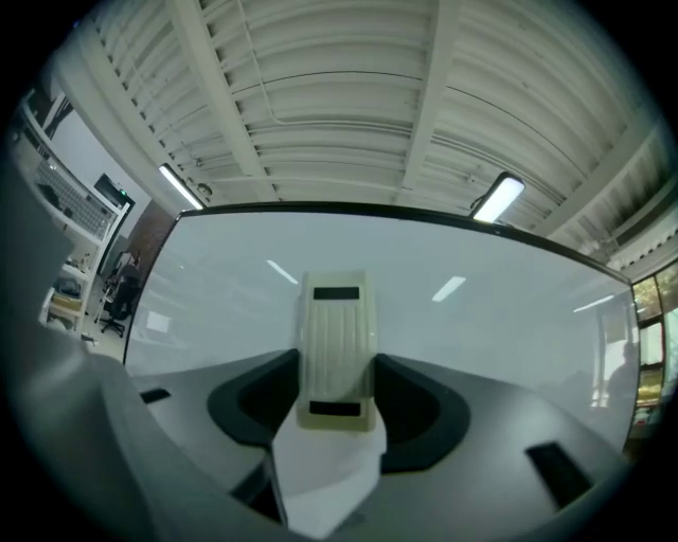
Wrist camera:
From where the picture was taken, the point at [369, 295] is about 10.3 centimetres away.
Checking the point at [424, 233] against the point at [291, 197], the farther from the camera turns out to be the point at [291, 197].
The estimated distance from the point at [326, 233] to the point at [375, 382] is 16.0 centimetres.
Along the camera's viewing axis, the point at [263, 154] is 141.2 centimetres out.
